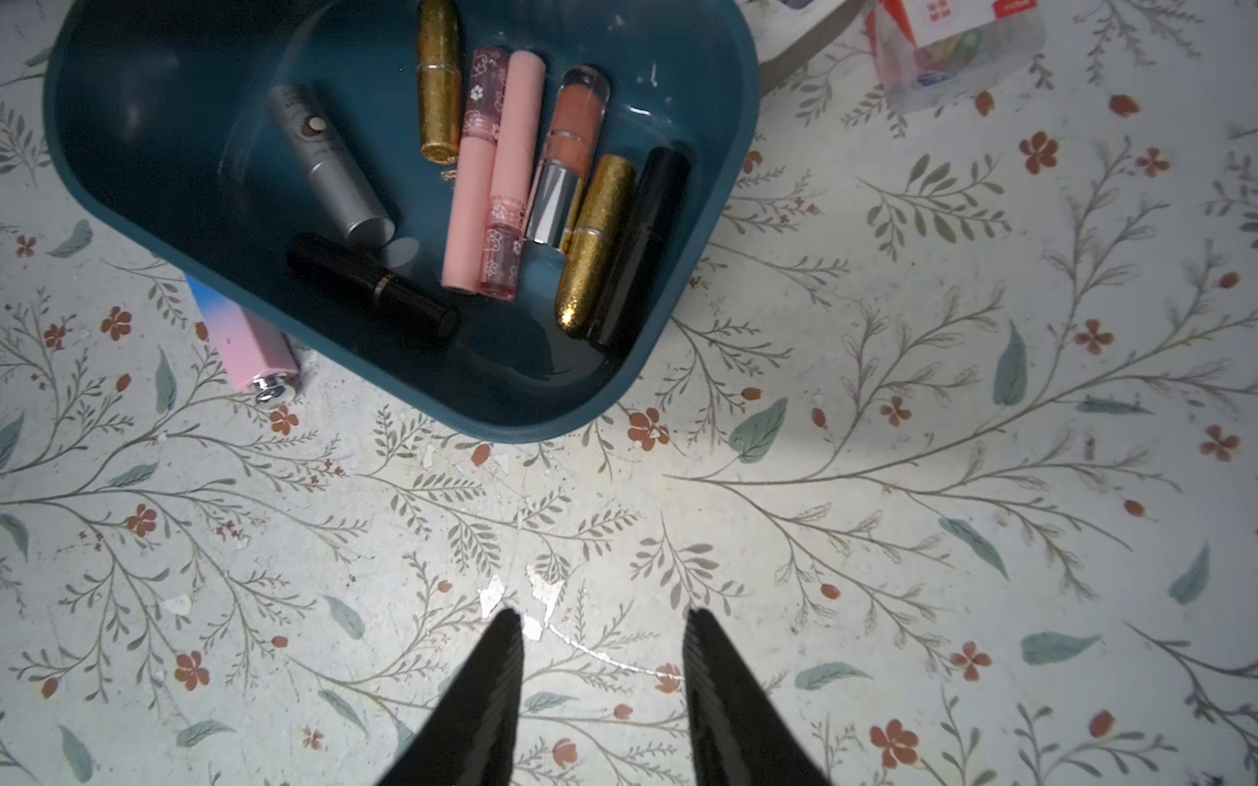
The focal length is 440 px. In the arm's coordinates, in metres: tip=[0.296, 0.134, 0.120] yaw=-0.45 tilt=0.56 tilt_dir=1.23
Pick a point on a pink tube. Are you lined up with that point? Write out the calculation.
Pink tube: pixel (460, 271)
Where the gripper would land: (630, 526)
Error right in the image ~ -0.076 m
Error up in the image ~ 0.107 m
Image right, in the arm's axes = (cos(yaw), sin(yaw)) = (cos(-0.45), sin(-0.45)) = (0.900, -0.435)
Image up, in the arm's axes = (-sin(yaw), cos(yaw)) = (0.435, 0.900)
Move = error right * image right + error up * image up = -0.076 * (0.900, -0.435) + 0.107 * (0.435, 0.900) = (-0.022, 0.129) m
Goal = tip + move = (0.296, 0.134) + (-0.022, 0.129) = (0.274, 0.263) m
Distance to move = sqrt((-0.022)**2 + 0.129**2) = 0.131 m
Lined up (within 0.02 m)? 0.131 >= 0.02, so no
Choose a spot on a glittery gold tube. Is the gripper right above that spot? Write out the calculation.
Glittery gold tube: pixel (605, 203)
Where the gripper would land: (630, 526)
Error right in the image ~ -0.011 m
Error up in the image ~ 0.133 m
Image right, in the arm's axes = (cos(yaw), sin(yaw)) = (cos(-0.45), sin(-0.45)) = (0.900, -0.435)
Image up, in the arm's axes = (-sin(yaw), cos(yaw)) = (0.435, 0.900)
Move = error right * image right + error up * image up = -0.011 * (0.900, -0.435) + 0.133 * (0.435, 0.900) = (0.048, 0.124) m
Goal = tip + move = (0.296, 0.134) + (0.048, 0.124) = (0.344, 0.258) m
Distance to move = sqrt(0.048**2 + 0.124**2) = 0.133 m
Lined up (within 0.02 m)? 0.133 >= 0.02, so no
